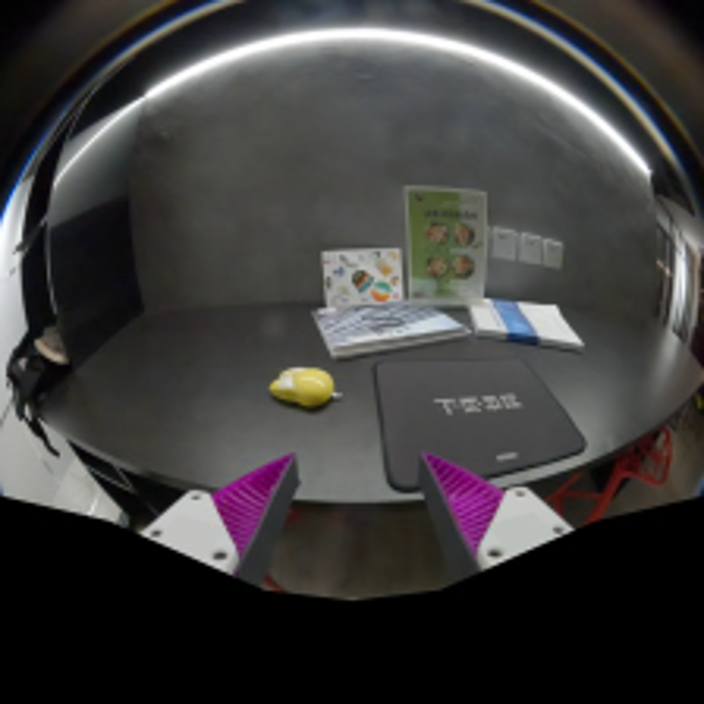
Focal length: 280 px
### Could you estimate how far the upright printed card at (447, 246) is from the camera (cm)?
62.7 centimetres

### what is distance between the dark table at (174, 394) and the small yellow mouse at (303, 388)
(Unit: cm)
24.0 centimetres

### Let me know the depth of the dark table at (174, 394). (Unit: cm)
39.4 centimetres

### Quick one: how much further out is point (542, 199) than point (300, 419) (cm)?
24.1 centimetres

### Range to the dark mouse mat at (463, 419) (cm)?
33.7 centimetres

### Looking at this photo, what's the depth of the small yellow mouse at (303, 388) (cm)?
36.6 centimetres

